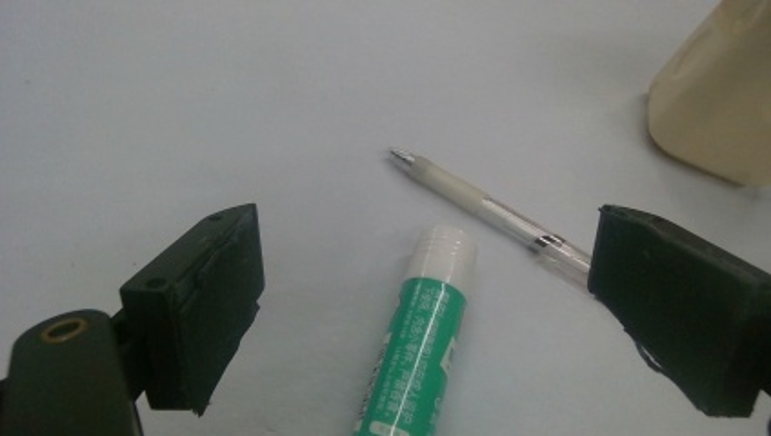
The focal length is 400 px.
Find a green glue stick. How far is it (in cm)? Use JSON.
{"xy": [406, 389], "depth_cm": 12.0}
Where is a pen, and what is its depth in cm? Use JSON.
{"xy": [566, 258], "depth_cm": 18.1}
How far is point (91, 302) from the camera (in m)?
0.14
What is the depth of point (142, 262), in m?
0.15
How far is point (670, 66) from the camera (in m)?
0.25
